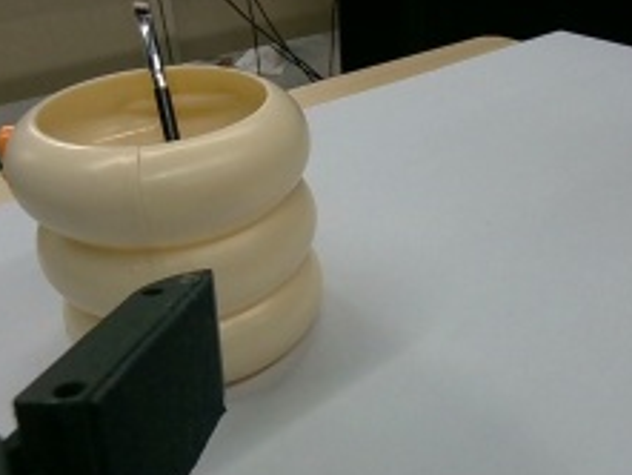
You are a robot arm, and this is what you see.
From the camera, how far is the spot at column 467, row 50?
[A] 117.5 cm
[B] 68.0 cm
B

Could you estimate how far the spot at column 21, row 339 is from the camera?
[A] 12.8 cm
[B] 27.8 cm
B

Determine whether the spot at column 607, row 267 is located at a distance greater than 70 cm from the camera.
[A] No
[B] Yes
A

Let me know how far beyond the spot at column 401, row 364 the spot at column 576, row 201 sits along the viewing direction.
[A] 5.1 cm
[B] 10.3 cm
B

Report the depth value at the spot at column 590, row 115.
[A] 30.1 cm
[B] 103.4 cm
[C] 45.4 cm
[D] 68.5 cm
C

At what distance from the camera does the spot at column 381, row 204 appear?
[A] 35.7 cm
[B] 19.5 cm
A

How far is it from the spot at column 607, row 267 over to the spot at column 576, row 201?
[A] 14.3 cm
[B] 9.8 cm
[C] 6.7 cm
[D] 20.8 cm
C

